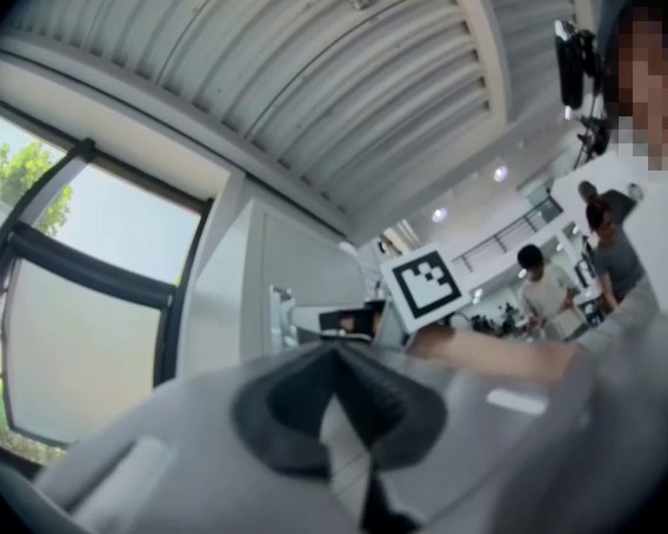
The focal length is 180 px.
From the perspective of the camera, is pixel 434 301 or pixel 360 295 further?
pixel 360 295

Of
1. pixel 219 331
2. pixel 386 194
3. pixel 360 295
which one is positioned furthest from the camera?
pixel 386 194

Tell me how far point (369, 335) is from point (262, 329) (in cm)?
12.9

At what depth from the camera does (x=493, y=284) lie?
17.168 feet

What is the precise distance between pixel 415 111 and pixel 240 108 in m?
1.247

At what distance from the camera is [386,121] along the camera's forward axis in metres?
1.052

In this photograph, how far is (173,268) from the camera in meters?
0.714

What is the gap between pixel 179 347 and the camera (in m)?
0.536

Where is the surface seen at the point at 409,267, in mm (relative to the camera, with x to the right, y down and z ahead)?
(69, 1, 155)

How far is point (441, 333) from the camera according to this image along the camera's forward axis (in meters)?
0.150

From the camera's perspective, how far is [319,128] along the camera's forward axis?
103.6 cm

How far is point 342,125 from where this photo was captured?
1.039 m

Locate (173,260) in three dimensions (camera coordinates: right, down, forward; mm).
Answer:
(-828, -22, 727)

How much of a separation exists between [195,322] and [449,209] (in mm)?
7091

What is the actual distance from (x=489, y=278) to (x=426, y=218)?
123.92 inches

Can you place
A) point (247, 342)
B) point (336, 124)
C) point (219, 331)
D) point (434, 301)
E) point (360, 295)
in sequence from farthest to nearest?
point (336, 124)
point (360, 295)
point (219, 331)
point (247, 342)
point (434, 301)

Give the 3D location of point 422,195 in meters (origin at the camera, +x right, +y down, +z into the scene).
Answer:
(0.802, -0.633, 1.426)

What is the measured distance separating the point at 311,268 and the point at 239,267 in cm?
14.0

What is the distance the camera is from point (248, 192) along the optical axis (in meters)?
0.999

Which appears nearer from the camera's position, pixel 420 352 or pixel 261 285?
pixel 420 352

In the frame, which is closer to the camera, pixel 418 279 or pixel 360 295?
pixel 418 279

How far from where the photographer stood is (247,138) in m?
0.968

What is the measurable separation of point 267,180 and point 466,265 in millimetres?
7082
